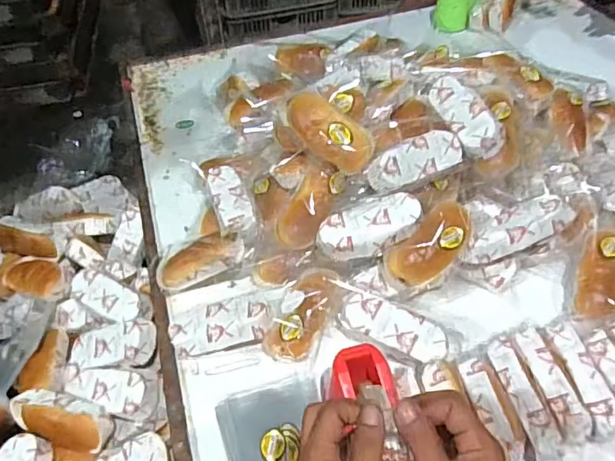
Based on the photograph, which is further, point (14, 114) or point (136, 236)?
point (14, 114)

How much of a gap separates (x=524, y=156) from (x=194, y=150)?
0.609 metres

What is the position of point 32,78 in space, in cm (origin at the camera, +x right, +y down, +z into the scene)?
(-83.7, -46.0, 156.1)

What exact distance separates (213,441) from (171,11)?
7.861ft

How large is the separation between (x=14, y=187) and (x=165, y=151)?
2.368ft

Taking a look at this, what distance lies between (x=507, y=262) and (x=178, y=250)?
1.596 feet

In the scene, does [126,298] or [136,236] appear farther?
[136,236]

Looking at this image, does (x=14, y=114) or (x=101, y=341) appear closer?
(x=101, y=341)

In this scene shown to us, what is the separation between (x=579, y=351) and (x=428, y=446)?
389 millimetres

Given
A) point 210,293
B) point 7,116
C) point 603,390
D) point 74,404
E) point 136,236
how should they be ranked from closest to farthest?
point 603,390 < point 74,404 < point 210,293 < point 136,236 < point 7,116

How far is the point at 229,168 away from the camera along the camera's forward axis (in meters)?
0.879

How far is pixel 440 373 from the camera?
0.628m

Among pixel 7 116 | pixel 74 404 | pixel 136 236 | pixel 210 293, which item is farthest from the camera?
pixel 7 116

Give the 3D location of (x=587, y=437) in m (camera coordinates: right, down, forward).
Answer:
(0.327, 0.241, 0.623)

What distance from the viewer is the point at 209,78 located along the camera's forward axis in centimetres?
122.9

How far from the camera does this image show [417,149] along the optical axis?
0.733 metres

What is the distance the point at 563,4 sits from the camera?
145.3 cm

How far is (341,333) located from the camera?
2.451 ft

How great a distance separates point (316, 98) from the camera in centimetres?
73.6

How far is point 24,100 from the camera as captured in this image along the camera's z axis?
1555mm

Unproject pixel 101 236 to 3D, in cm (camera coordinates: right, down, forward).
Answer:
(-37.6, 1.0, 94.7)

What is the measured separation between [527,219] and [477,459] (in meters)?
0.457

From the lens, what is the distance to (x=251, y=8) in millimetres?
1783
